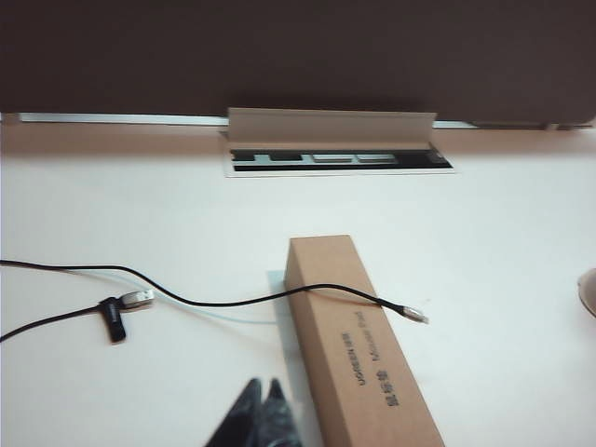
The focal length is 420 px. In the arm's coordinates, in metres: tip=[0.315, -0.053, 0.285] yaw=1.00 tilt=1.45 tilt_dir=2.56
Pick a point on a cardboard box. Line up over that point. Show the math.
Cardboard box: at (369, 402)
Going straight down, the gripper lands: below the picture
Offset right in the picture ≈ 0.074 m
Offset up in the picture ≈ 0.119 m
Picture right, in the arm's axes = (cos(yaw), sin(yaw)) = (cos(1.00), sin(1.00)) = (0.540, 0.841)
Picture up, in the arm's axes = (-sin(yaw), cos(yaw)) = (-0.841, 0.540)
Move = offset right × picture right + offset up × picture up = 0.074 × (0.540, 0.841) + 0.119 × (-0.841, 0.540) = (-0.060, 0.126) m
New position = tip + move = (0.315, -0.053) + (-0.060, 0.126) = (0.255, 0.073) m
Distance to move = √((-0.060)² + 0.126²) = 0.140 m
Already lined up (within 0.02 m)? 0.140 ≥ 0.02, so no
